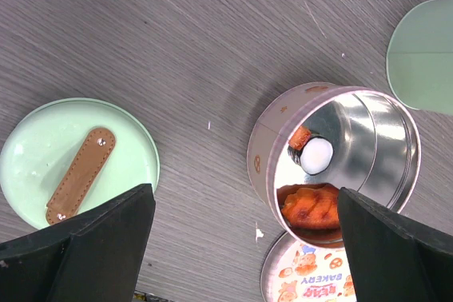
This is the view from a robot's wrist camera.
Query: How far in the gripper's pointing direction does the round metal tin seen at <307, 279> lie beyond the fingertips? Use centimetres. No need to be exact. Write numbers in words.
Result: three centimetres
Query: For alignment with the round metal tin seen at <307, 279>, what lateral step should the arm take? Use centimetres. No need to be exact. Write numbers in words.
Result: six centimetres to the right
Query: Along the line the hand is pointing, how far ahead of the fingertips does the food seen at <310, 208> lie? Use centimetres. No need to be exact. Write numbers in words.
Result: six centimetres
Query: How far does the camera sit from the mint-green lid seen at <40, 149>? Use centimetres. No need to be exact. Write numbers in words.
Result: twenty-one centimetres
